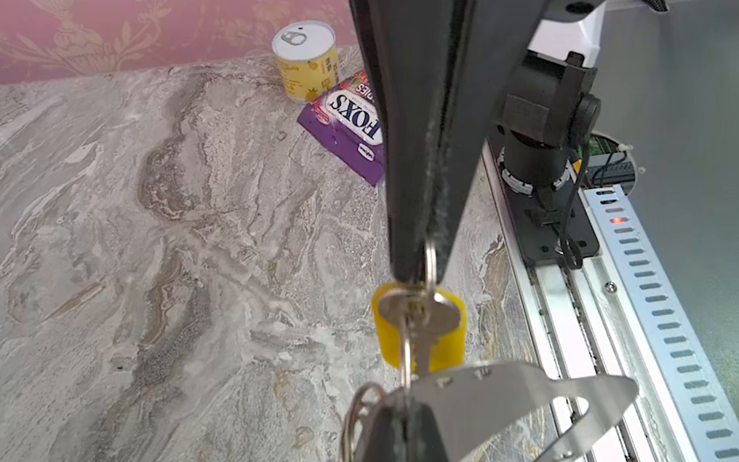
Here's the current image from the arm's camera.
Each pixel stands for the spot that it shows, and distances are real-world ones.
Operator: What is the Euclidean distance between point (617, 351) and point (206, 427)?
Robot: 0.325 m
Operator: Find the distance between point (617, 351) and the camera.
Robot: 0.397 m
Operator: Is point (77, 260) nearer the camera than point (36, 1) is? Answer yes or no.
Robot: yes
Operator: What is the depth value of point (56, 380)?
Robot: 0.446 m
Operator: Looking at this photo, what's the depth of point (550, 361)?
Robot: 0.402 m
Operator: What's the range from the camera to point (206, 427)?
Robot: 0.411 m
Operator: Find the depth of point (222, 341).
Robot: 0.446 m
